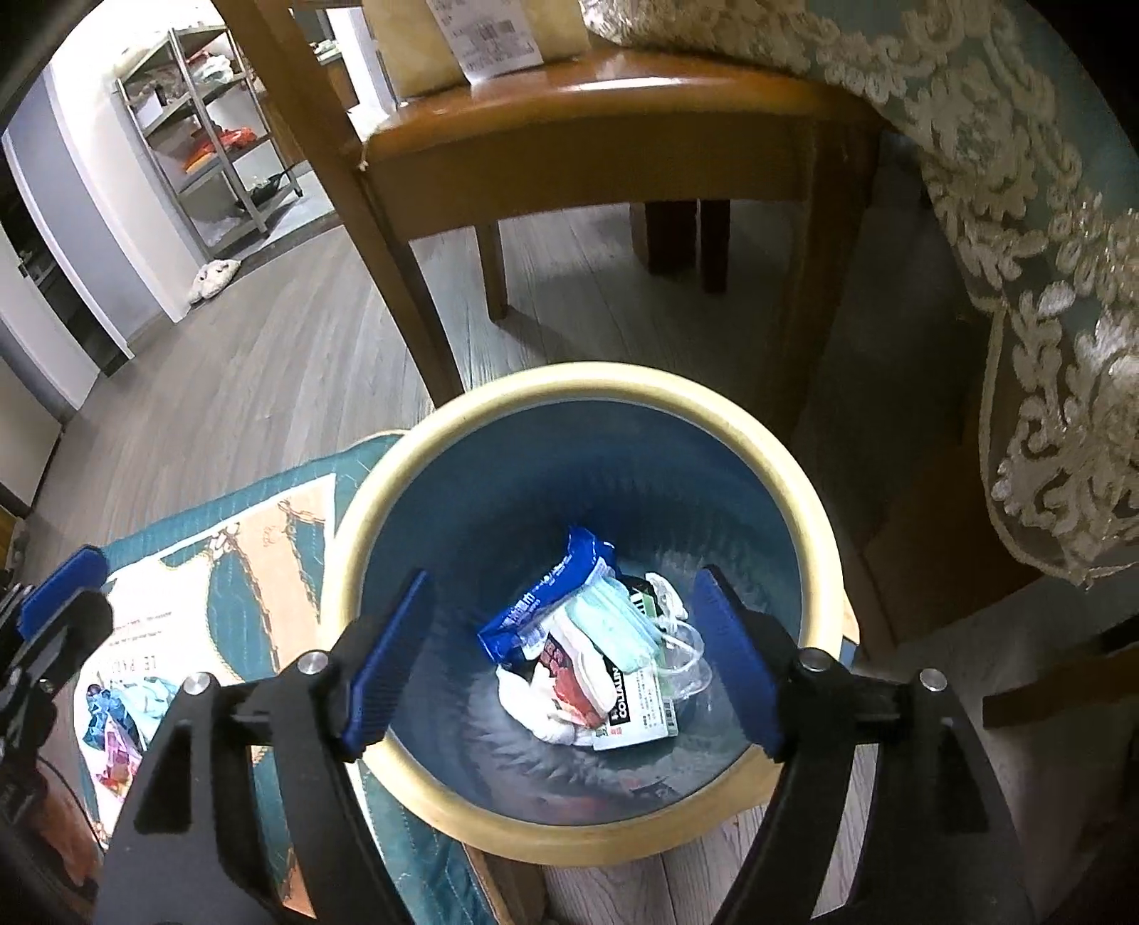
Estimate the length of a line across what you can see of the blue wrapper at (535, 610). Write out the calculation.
Actual size ≈ 13.4 cm
Opposite edges: (492, 660), (599, 540)
Size in the image = √((599 − 492)² + (660 − 540)²) = 161 px
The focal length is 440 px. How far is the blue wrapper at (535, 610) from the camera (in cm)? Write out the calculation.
Depth = focal length × actual size / size in the image = 440 × 13.4 / 161 = 36.6 cm
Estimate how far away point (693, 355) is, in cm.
60.6
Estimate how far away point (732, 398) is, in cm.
55.6
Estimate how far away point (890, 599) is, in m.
0.34
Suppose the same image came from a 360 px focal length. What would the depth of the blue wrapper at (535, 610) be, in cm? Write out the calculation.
Depth = focal length × actual size / size in the image = 360 × 13.4 / 161 = 30.0 cm
